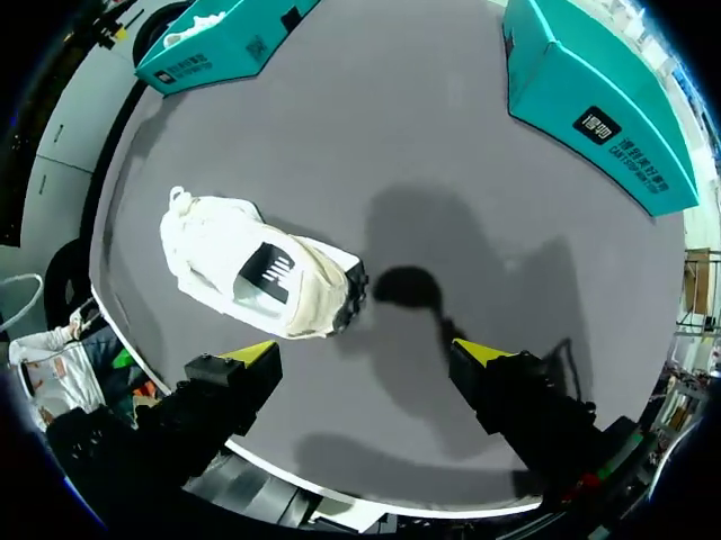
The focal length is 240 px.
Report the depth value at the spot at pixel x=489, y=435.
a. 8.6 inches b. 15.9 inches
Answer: a.
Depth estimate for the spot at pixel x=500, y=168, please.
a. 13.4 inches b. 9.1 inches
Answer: b.
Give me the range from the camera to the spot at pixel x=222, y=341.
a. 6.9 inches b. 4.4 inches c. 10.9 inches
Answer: c.
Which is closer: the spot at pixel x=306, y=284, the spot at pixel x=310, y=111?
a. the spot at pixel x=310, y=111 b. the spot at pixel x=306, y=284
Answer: b.
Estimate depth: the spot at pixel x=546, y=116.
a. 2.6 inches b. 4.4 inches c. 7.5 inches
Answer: c.
